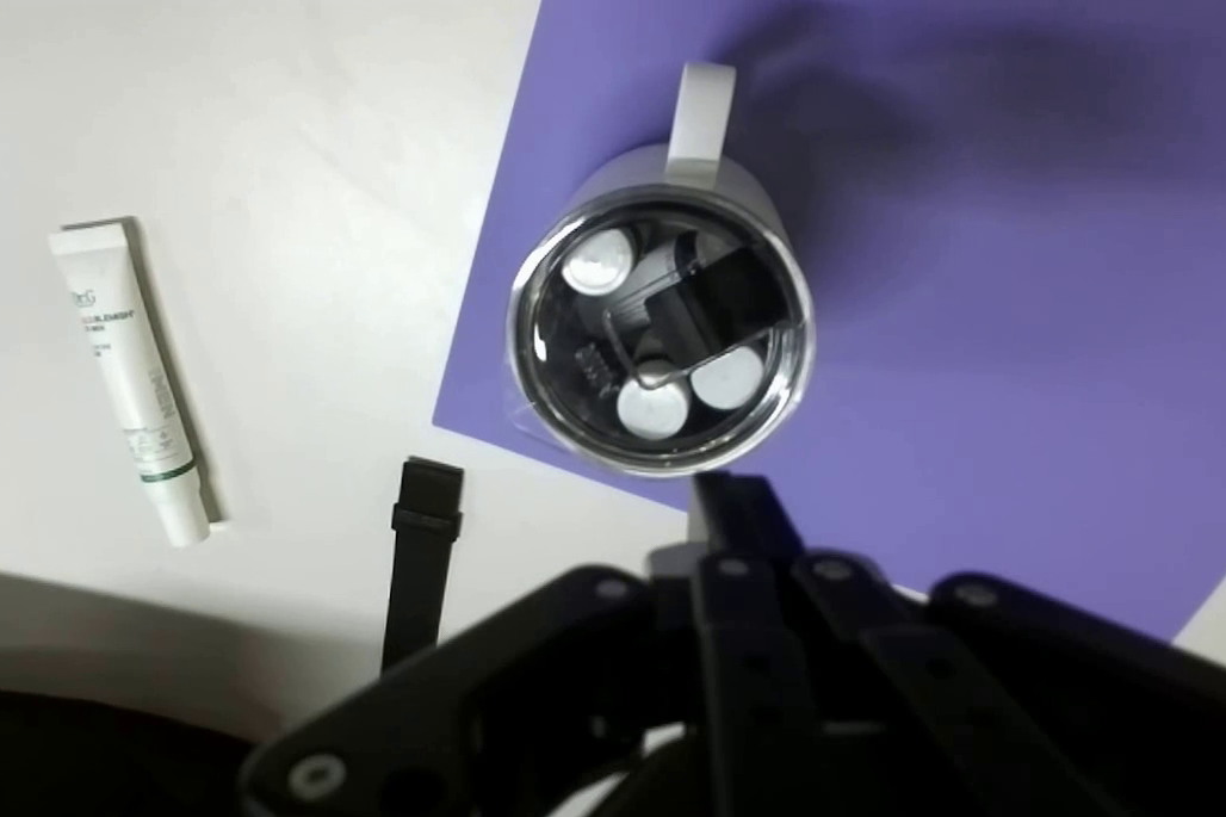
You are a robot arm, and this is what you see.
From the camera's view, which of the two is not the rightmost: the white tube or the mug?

the white tube

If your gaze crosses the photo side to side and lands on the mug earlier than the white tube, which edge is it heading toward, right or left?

left

